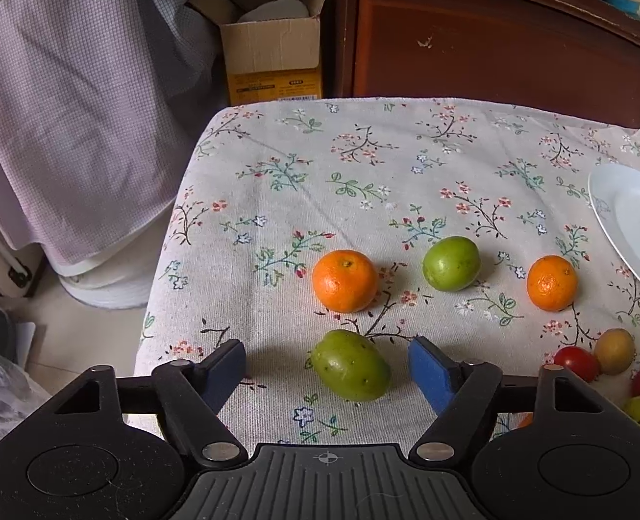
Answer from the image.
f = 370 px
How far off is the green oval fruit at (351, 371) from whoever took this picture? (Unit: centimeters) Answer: About 14.2 centimeters.
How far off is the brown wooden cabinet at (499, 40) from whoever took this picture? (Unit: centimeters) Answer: About 27.9 centimeters.
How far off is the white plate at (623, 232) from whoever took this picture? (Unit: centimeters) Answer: About 22.4 centimeters.
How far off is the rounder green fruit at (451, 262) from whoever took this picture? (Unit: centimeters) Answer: About 18.0 centimeters.
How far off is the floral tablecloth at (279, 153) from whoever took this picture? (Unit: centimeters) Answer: About 27.7 centimeters.
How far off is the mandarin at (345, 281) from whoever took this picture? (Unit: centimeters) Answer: About 17.3 centimeters.
